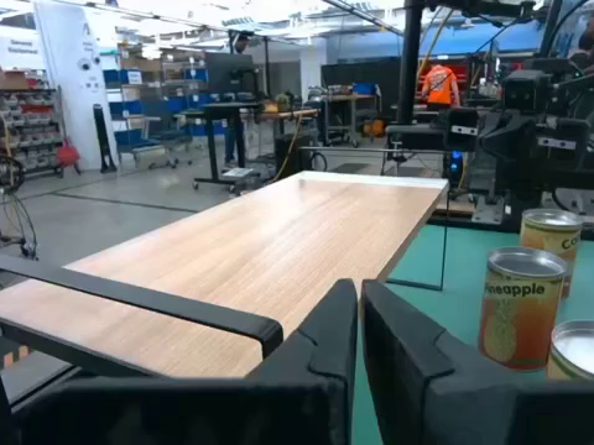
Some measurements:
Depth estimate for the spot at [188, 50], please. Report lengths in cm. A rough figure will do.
545cm
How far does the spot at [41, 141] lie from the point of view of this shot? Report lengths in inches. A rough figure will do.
201in
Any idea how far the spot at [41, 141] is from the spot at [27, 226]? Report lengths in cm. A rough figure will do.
221cm
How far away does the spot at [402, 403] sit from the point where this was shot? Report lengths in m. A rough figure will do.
0.07m
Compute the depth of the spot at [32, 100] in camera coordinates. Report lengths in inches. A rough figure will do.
197in
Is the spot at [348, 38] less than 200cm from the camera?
no
